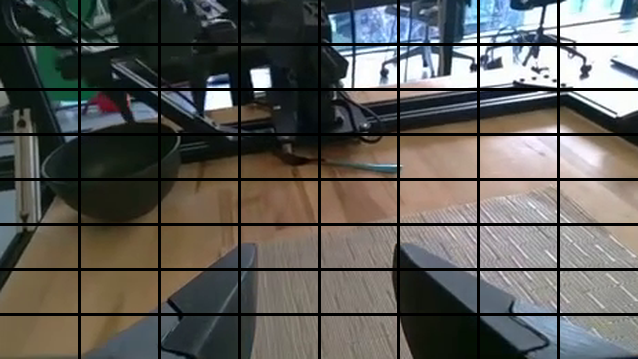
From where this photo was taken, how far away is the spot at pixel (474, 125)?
Roughly 0.641 m.
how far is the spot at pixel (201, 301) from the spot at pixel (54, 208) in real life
Roughly 0.548 m.
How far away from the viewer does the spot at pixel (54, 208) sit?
Roughly 0.526 m.
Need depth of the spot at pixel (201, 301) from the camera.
Roughly 0.072 m.
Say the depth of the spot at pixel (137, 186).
Roughly 0.454 m.
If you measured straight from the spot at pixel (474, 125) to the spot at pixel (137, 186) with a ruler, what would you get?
Roughly 0.456 m.
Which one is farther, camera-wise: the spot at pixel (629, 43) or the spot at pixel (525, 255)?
The spot at pixel (629, 43).
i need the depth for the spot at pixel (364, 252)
Roughly 0.425 m.
